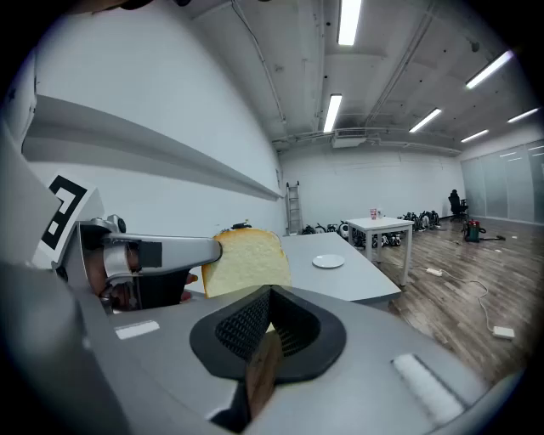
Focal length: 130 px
For this image, determine the depth of the plate located at (329,262). No need to be exact.
Answer:
Close to 0.6 meters.
ok so the bread located at (245,262) and point (257,200), which one is further away from the camera in this shot
Answer:
Point (257,200).
At what distance from the camera does point (330,200) appear? No need to be exact.
Answer:
3.7 meters, roughly.
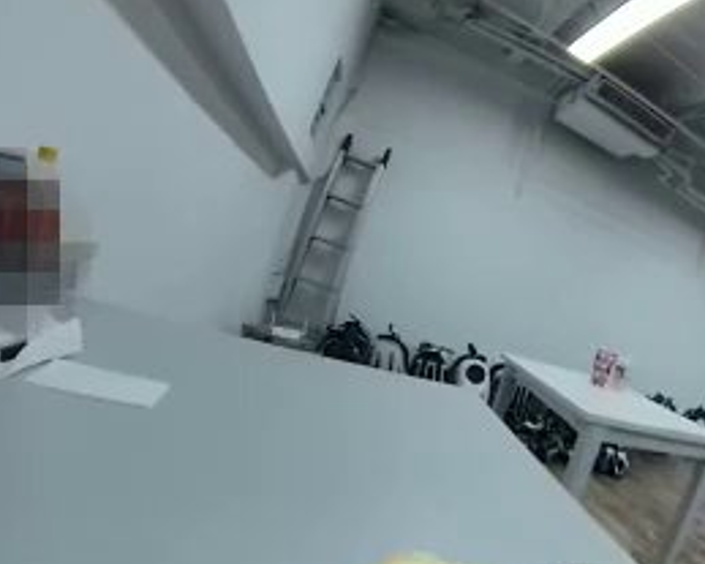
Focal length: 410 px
For this image, determine the depth of point (352,407). No need to be exact.
Answer:
Close to 0.6 meters.
ok so point (611,28) and point (466,134), which one is further away from the camera in this shot
Answer:
Point (466,134).
At what distance from the camera does point (540,341) appear? No need to be exact.
Answer:
3.5 meters, roughly.
